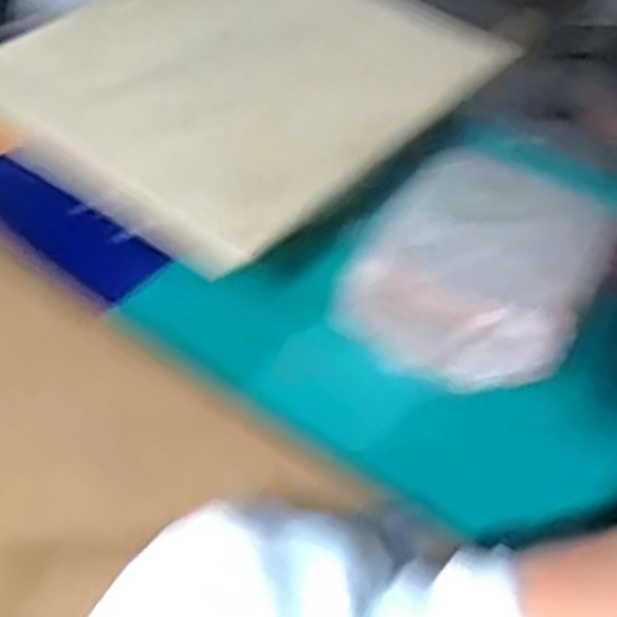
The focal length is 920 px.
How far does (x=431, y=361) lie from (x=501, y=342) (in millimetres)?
41

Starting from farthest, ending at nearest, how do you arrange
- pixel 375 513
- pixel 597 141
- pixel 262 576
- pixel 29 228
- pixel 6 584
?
1. pixel 597 141
2. pixel 29 228
3. pixel 375 513
4. pixel 6 584
5. pixel 262 576

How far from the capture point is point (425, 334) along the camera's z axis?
0.50 m

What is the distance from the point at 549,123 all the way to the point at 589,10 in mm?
258

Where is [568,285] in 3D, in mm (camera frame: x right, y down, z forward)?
(141, -13, 508)

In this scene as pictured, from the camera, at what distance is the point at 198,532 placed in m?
0.35

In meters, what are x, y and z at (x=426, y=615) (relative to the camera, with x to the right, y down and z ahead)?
(0.042, 0.109, 0.329)

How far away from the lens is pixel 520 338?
484 mm

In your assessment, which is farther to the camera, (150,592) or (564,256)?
(564,256)

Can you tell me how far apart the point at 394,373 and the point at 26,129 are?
0.25 m

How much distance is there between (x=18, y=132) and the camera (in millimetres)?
522

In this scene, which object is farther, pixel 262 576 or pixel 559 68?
pixel 559 68

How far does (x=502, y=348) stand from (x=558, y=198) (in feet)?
0.45

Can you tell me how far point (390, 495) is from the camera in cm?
44.1

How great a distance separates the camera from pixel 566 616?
1.079 feet

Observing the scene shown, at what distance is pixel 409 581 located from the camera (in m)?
0.34

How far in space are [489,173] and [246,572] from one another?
32.8cm

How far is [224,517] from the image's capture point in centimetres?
34.9

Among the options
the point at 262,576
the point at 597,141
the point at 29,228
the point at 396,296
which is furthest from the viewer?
the point at 597,141

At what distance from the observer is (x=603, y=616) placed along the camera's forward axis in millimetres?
326

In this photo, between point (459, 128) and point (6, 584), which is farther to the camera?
point (459, 128)

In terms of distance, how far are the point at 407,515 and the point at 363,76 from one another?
283 mm

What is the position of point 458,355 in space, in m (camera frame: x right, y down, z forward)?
(0.081, 0.025, 0.502)
